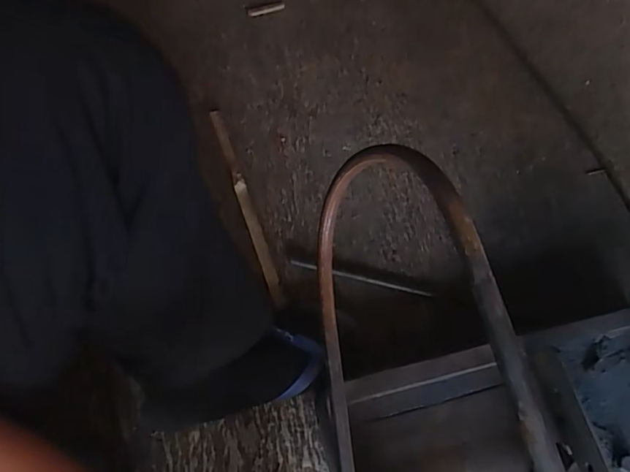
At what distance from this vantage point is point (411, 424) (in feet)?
1.818

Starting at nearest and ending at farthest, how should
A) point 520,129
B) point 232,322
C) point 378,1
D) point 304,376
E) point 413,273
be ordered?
point 232,322
point 304,376
point 413,273
point 520,129
point 378,1

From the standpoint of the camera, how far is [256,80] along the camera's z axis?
817 mm

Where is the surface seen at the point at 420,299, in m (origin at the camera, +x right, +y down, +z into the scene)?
(0.140, 0.084, 0.671)

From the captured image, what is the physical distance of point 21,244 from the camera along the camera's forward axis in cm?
25.6

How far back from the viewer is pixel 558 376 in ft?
1.780

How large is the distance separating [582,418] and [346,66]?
60.1 cm

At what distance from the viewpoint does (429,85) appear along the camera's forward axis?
0.817 meters

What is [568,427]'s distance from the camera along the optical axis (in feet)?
1.744

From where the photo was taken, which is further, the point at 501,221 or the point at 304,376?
the point at 501,221

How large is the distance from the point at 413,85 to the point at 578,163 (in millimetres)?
283

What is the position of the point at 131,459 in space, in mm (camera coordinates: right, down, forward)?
(-215, 262, 591)

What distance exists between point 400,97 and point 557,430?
0.522m

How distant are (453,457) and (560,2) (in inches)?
31.50

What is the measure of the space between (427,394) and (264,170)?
388mm

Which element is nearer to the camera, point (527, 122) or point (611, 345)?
point (611, 345)

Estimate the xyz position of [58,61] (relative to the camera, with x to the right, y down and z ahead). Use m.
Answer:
(-0.118, -0.081, 0.234)

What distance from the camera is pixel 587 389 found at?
575 mm

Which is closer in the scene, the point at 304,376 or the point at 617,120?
the point at 304,376

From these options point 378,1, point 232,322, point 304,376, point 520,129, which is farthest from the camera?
point 378,1

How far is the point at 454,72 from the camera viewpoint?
827mm

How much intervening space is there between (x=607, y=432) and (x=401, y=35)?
65.4 centimetres

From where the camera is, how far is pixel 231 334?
1.606 feet
